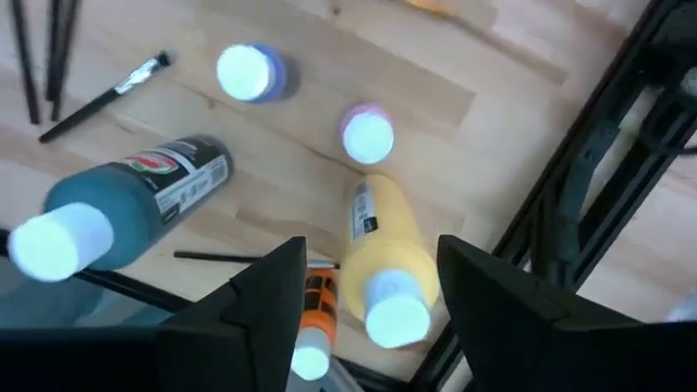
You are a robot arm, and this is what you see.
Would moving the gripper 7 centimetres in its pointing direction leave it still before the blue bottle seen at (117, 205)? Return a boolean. False
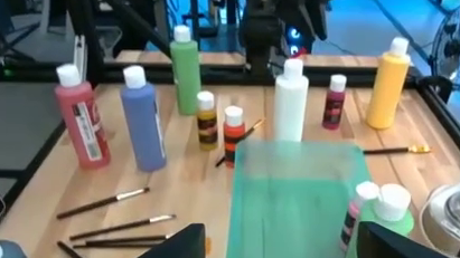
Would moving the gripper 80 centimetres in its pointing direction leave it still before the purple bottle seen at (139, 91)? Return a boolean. False
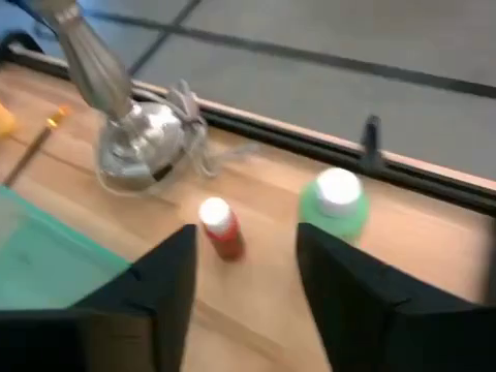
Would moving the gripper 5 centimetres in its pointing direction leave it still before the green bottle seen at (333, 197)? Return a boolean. True
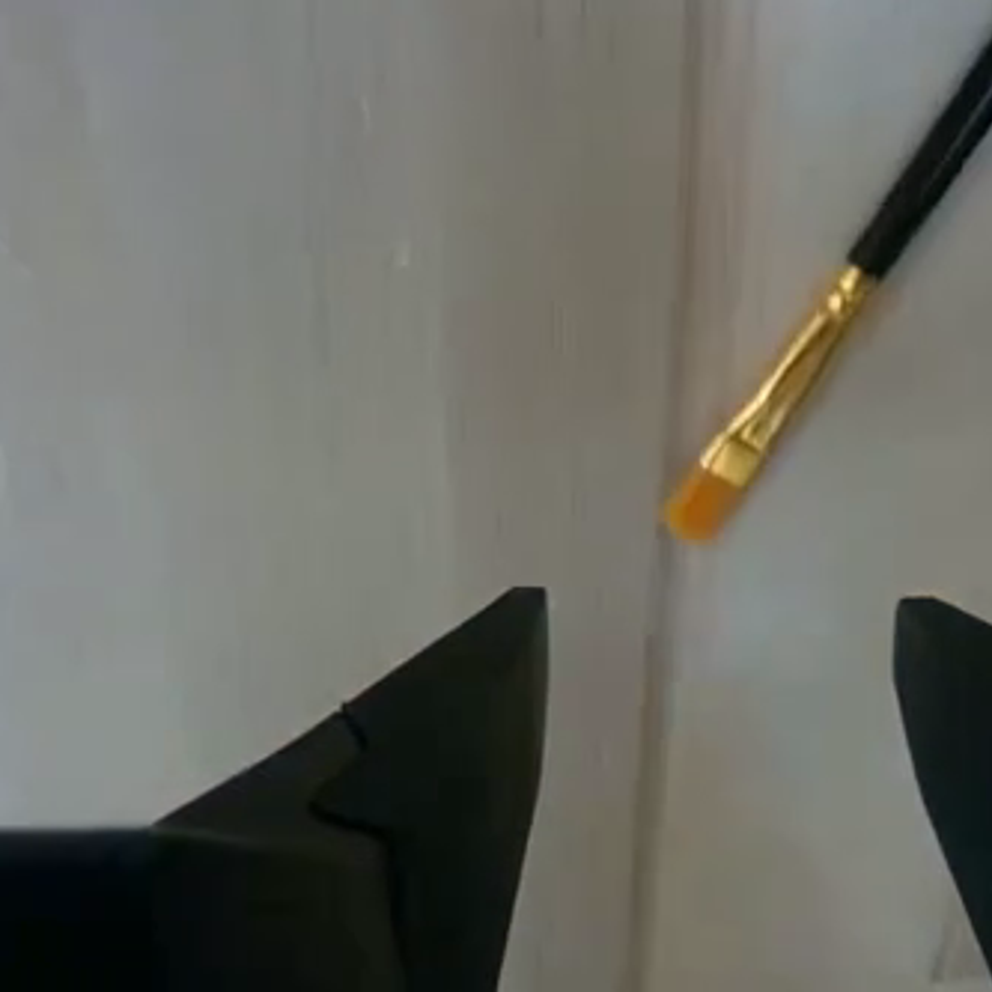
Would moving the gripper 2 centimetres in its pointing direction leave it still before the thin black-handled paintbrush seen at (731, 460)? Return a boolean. True
